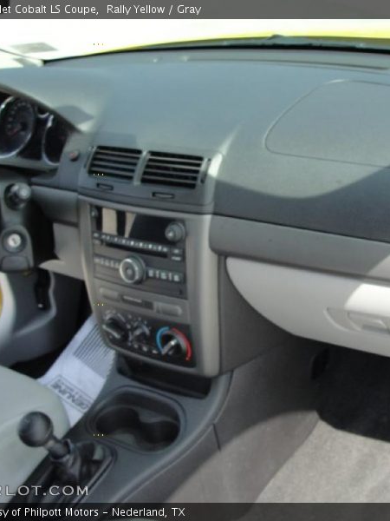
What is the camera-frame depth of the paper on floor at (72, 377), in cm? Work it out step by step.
Edge pixels: (92, 317), (70, 425)
Actual size parallel to the image plane ≈ 37.1 cm
Apparent size = √((92 − 70)² + (425 − 317)²) = 110 px
Focal length ≈ 670 px
Distance from the camera = focal length × actual size ÷ apparent size = 670 × 37.1 ÷ 110 = 226.0 cm
